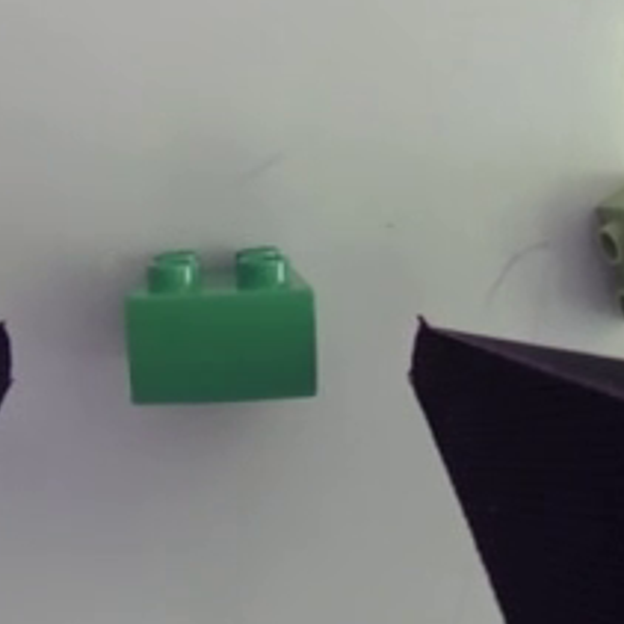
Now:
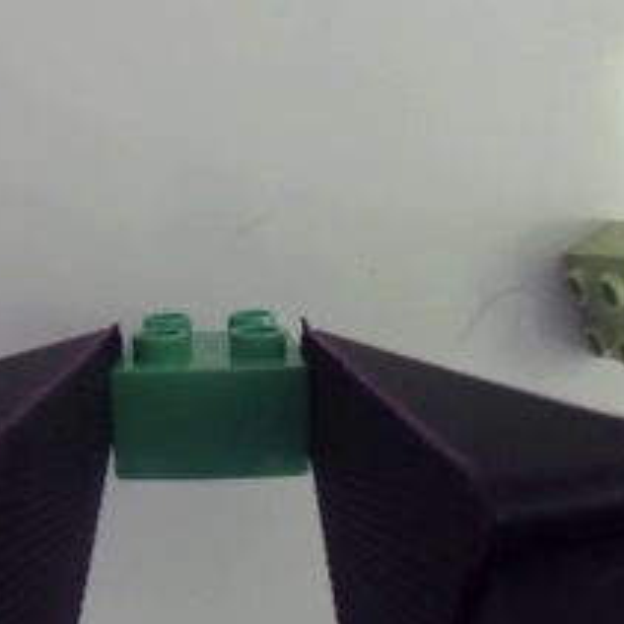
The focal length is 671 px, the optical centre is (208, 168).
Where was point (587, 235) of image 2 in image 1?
[620, 189]
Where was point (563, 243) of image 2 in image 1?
[594, 198]
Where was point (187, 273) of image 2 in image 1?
[199, 223]
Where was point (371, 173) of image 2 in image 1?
[391, 117]
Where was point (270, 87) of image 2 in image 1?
[282, 23]
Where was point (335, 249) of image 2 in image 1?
[353, 200]
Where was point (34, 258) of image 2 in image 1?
[25, 210]
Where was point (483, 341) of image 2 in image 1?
[510, 302]
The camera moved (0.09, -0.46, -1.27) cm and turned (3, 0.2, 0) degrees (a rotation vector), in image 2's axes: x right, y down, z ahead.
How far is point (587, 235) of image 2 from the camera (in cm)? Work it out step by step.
In image 1: (620, 189)
Lens distortion: too large to triangulate
Estimated depth ≈ 15.4 cm
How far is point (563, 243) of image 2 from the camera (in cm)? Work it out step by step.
In image 1: (594, 198)
Lens distortion: too large to triangulate
Estimated depth ≈ 15.4 cm
